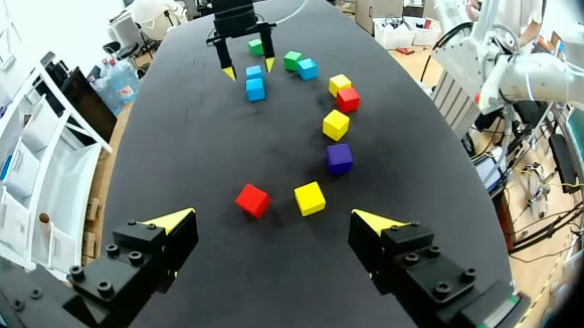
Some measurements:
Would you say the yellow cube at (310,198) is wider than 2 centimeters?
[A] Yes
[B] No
A
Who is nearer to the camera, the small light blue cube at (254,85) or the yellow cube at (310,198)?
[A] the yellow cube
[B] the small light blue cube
A
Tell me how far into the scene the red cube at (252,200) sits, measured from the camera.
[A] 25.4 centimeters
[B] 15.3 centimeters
A
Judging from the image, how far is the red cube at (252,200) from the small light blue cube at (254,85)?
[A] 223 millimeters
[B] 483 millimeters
A
